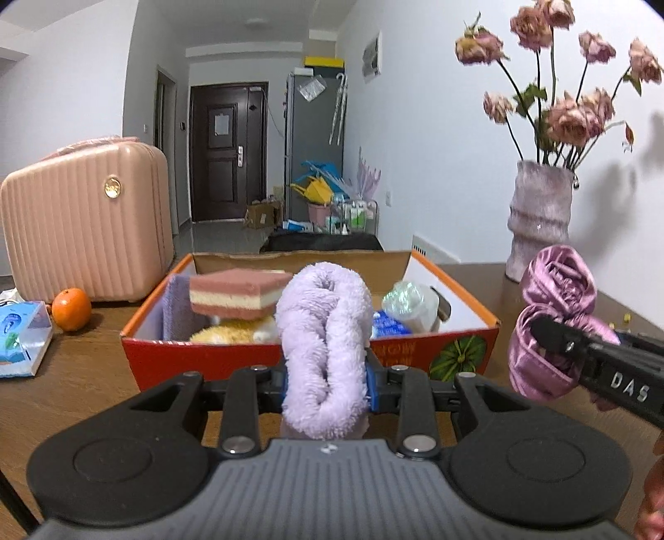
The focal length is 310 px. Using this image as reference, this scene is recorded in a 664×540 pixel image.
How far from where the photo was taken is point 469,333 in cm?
23.8

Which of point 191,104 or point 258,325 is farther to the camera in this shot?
point 191,104

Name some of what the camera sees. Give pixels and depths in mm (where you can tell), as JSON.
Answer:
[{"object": "pink-and-cream sponge", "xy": [237, 293], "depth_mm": 247}, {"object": "red cardboard box", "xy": [257, 357], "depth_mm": 218}, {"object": "blue tissue pack", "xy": [21, 341]}, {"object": "satin cloth", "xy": [562, 285], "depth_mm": 160}, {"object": "fluffy lilac towel roll", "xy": [324, 332], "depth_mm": 131}, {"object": "pink suitcase", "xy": [87, 220], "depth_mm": 327}]

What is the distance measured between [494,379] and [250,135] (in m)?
4.603

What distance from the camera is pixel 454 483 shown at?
0.046 metres

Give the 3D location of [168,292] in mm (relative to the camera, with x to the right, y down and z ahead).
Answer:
(-145, 13, 252)

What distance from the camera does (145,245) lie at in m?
0.374

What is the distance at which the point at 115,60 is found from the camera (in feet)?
5.321

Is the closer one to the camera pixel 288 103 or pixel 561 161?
pixel 561 161

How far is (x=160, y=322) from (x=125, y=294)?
168 millimetres

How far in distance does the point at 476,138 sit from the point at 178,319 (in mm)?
1111

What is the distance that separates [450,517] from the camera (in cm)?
3.7

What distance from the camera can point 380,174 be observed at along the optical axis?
6.336 ft

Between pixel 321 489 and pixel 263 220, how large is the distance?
4168 mm

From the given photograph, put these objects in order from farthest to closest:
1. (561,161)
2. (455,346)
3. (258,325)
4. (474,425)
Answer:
(561,161) > (258,325) > (455,346) > (474,425)

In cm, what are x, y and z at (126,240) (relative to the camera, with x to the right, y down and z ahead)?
(-27.6, -5.0, 35.4)

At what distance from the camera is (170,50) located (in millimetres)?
2574

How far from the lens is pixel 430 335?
9.15 inches
